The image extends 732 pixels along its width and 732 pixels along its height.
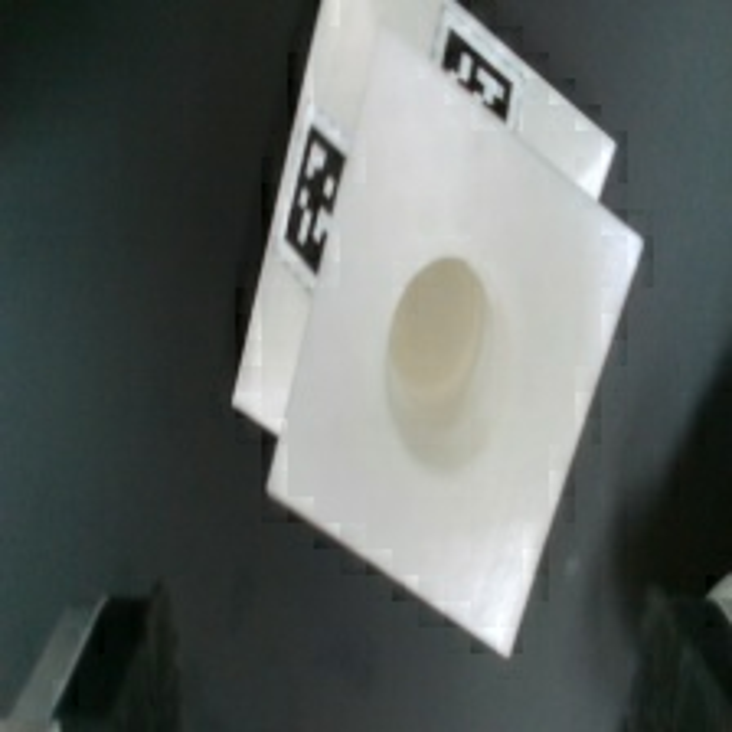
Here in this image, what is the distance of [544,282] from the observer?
10.0 cm

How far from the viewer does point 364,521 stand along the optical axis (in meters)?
0.106

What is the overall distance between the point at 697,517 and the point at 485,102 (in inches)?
4.59

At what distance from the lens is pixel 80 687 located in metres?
0.067

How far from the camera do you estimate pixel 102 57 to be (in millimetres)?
152

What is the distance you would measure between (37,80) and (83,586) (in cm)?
9.4

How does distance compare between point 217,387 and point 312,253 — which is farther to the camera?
point 217,387

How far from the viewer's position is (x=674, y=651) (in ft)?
0.241

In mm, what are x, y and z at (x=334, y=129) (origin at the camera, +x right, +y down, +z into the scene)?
(-10, -35, 139)

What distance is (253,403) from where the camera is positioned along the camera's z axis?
155mm

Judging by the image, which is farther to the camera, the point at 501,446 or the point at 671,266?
the point at 671,266

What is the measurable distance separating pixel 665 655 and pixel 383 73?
6.9cm

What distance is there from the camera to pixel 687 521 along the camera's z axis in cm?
18.1

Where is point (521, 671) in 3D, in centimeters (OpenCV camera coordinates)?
(5.5, 6.4, 18.8)

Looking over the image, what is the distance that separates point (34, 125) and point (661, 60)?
0.189 m

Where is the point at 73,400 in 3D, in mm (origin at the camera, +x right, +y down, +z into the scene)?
(-96, 7, 168)

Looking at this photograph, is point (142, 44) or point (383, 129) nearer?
point (383, 129)

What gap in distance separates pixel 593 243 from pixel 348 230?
0.047 meters

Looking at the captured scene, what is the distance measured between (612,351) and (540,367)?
82 millimetres

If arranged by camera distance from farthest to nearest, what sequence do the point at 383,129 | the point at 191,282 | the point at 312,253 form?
1. the point at 191,282
2. the point at 312,253
3. the point at 383,129

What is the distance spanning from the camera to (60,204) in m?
0.158

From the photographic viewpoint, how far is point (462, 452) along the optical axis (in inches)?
4.25

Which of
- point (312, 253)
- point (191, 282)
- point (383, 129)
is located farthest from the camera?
point (191, 282)
